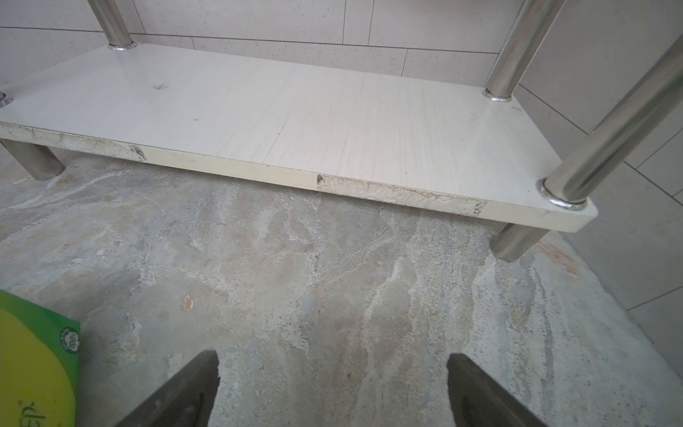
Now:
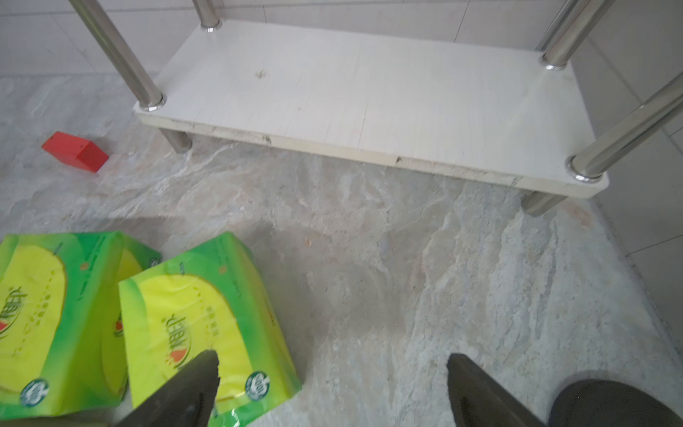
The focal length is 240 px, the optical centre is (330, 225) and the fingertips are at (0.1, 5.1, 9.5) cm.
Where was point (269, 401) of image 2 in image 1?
out of view
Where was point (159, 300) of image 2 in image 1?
out of view
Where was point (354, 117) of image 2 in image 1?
[265, 131]
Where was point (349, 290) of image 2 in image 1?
[239, 386]
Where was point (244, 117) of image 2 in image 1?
[114, 124]
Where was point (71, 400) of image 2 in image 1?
out of view
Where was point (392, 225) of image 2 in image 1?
[321, 275]
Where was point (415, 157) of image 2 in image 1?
[341, 176]
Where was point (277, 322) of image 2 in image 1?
out of view
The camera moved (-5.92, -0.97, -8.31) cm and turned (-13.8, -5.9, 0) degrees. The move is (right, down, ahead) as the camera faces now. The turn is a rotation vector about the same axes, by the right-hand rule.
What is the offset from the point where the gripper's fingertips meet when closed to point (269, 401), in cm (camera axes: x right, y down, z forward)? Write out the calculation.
Same point in image 1: out of view, so can't triangulate
Depth ≈ 15.7 cm
Right of the camera ≈ -4.0 cm
Down from the camera ≈ 10.7 cm
Offset = (right, down, depth) - fingertips = (-4.0, 10.7, 15.7) - (0.1, 5.1, 9.5) = (-4.1, 5.6, 6.2) cm
Would closing now pinch that exact spot? no
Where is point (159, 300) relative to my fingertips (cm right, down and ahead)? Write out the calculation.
Same point in image 1: out of view, so can't triangulate
Depth ≈ 18.4 cm
Right of the camera ≈ -13.2 cm
Down from the camera ≈ 5.4 cm
Offset = (right, down, depth) - fingertips = (-13.2, 5.4, 18.4) - (0.1, 5.1, 9.5) = (-13.3, 0.3, 8.9) cm
Would closing now pinch that exact spot? no
